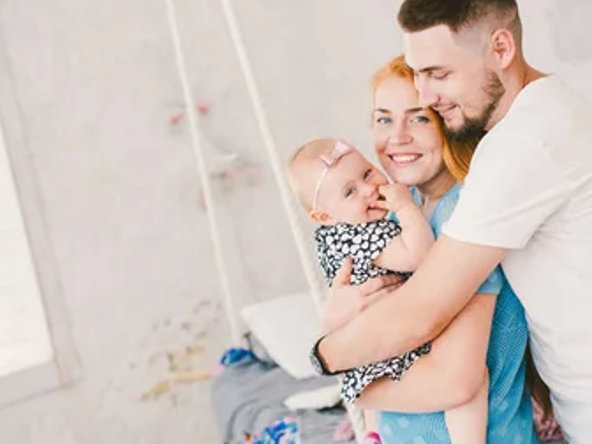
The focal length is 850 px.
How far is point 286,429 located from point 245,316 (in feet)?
2.36

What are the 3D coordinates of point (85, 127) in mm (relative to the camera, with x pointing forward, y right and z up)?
(3621, -864, 390)

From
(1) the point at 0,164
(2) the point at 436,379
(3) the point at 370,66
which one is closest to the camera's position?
(2) the point at 436,379

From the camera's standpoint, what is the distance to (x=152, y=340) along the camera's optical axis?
12.3 feet

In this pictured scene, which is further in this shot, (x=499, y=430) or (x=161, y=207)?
(x=161, y=207)

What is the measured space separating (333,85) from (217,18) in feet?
2.72

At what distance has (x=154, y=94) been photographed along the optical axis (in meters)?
3.91

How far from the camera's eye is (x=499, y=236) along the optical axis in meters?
1.19

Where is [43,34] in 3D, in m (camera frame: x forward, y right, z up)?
(3.51, -1.00, 0.75)

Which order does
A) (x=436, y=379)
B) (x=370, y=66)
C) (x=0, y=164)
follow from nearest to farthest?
(x=436, y=379)
(x=0, y=164)
(x=370, y=66)

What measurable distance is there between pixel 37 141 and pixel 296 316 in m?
1.22

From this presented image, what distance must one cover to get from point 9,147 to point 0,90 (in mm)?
213

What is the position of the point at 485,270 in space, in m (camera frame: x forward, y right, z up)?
(1.21, 0.27, -0.07)

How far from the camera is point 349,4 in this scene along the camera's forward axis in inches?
183

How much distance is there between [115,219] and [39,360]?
0.65m

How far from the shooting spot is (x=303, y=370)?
308 centimetres

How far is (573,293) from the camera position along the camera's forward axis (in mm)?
1246

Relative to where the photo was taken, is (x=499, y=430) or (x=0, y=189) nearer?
(x=499, y=430)

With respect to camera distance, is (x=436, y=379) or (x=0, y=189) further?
(x=0, y=189)

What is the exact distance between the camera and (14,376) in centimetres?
325

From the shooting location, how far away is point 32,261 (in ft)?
11.1

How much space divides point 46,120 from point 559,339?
2674 mm

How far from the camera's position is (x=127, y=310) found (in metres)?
3.67
